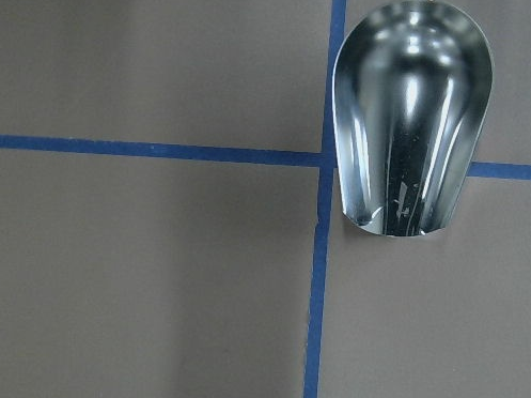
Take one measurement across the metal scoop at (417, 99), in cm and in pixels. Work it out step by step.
Physical size ≈ 9.6 cm
Edge pixels: (332, 99), (488, 99)
Size in pixels = 488 − 332 = 156 px
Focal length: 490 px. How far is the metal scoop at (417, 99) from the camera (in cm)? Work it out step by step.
Distance = focal length × physical size / size in pixels = 490 × 9.6 / 156 = 30.2 cm
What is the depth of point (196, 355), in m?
0.356
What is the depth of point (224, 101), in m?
0.355
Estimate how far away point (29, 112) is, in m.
0.366
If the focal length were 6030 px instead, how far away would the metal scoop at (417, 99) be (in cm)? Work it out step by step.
Distance = focal length × physical size / size in pixels = 6030 × 9.6 / 156 = 371.1 cm
